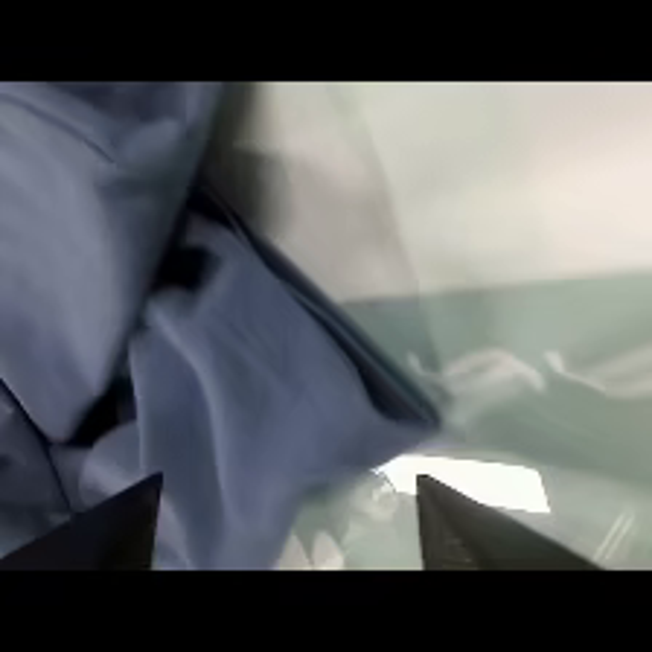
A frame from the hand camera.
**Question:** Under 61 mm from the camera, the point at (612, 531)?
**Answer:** No.

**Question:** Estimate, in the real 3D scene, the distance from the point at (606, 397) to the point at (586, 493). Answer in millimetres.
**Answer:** It comes to 27 mm.

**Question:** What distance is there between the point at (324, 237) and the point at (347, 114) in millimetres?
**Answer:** They're about 32 mm apart.

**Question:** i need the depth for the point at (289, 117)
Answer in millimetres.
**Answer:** Its depth is about 158 mm.

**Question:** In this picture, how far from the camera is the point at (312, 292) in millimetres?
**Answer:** 181 mm or so.

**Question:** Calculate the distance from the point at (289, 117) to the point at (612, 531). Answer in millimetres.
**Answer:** Roughly 120 mm.

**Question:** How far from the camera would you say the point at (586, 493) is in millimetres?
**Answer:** 151 mm from the camera.

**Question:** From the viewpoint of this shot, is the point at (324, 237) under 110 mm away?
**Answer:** No.

